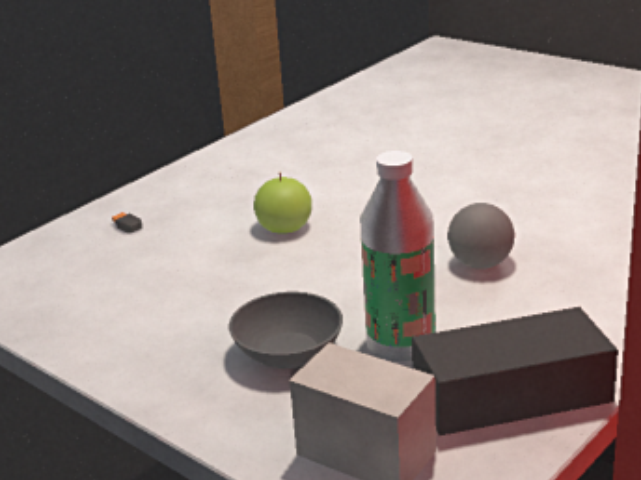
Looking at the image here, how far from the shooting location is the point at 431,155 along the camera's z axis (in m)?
1.337

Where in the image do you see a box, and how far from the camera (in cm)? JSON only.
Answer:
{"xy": [517, 369], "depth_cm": 84.4}

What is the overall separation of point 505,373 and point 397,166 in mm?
188

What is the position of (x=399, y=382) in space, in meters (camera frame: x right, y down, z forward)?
(0.059, 0.107, 0.803)

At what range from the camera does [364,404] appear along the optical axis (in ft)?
2.563

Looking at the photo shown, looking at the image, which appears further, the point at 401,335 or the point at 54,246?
the point at 54,246

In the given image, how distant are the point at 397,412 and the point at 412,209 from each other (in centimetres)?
19.4

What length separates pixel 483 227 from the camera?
104.4 cm

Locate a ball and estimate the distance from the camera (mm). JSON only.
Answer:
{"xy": [481, 235], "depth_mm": 1044}

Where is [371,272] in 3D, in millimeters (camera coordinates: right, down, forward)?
(44, 28, 921)

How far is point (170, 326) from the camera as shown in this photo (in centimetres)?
102.4

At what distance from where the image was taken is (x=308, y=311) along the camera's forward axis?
0.997m

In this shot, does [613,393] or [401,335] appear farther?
[401,335]

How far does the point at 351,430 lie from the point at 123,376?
255mm

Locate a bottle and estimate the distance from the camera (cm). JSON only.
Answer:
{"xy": [397, 261], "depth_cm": 90.2}

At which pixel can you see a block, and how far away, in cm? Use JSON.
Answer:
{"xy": [364, 417], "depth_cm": 78.5}

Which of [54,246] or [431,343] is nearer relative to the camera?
[431,343]

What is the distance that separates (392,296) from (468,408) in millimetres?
122

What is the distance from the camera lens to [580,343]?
869mm

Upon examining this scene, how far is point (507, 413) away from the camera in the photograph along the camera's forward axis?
86.3 cm

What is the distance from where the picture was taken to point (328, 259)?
112.1cm
